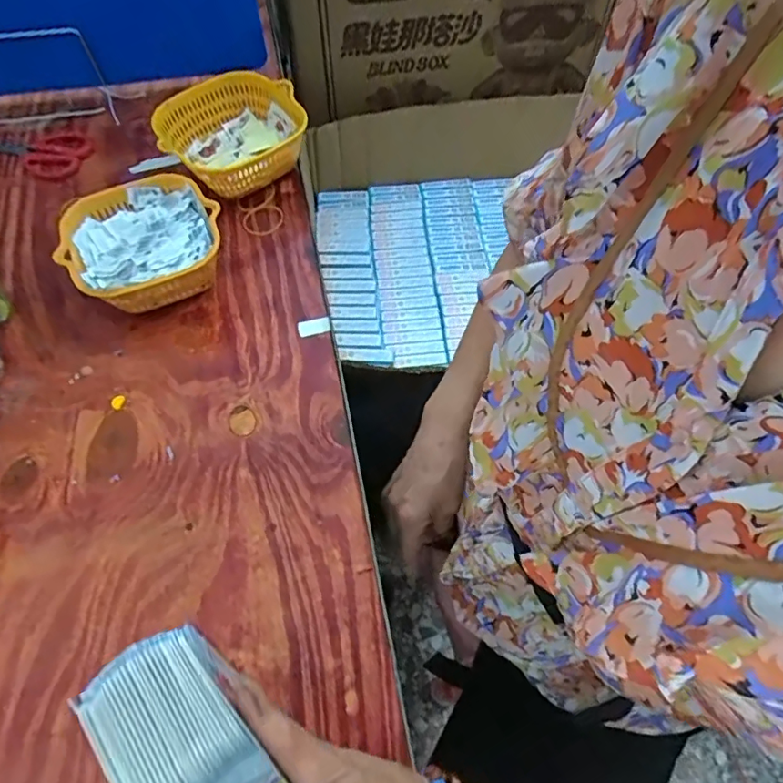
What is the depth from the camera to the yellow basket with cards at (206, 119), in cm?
59.8
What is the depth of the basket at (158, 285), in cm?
52.1
